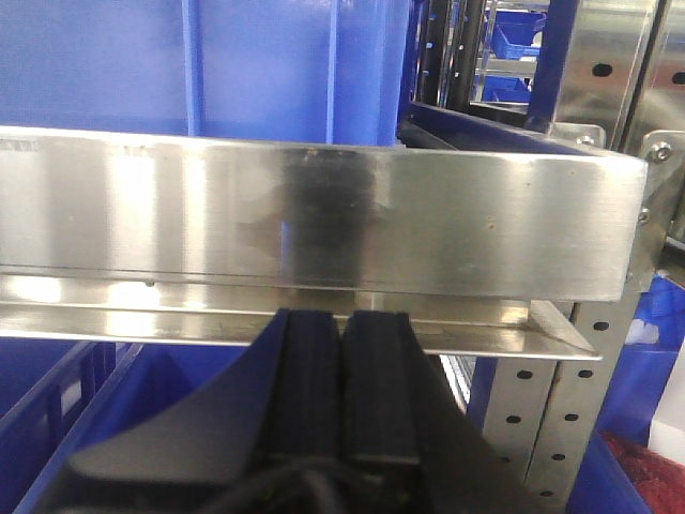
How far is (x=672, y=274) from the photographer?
0.38 m

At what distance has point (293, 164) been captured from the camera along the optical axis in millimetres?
222

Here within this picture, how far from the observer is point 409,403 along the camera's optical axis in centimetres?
8.3

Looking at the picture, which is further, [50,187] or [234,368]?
[50,187]

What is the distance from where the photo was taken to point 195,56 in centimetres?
24.6

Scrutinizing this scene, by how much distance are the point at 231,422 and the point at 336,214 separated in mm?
167

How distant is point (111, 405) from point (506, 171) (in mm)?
679

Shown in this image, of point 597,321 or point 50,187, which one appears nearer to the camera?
point 50,187

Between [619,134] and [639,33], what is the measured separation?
0.06 metres

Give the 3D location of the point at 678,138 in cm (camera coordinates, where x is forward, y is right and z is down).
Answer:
(35.1, 22.9, -6.3)

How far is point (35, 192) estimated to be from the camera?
24.0cm

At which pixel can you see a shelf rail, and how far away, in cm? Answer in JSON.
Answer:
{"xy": [322, 214], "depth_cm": 23.6}

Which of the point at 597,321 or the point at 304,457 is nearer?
the point at 304,457

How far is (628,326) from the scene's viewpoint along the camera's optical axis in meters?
0.41

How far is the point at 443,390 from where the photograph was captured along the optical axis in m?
0.09

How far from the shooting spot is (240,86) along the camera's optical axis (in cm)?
25.4

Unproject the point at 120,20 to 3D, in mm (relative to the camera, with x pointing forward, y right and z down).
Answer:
(245, -96, -98)

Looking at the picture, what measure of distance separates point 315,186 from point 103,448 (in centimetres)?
17.1
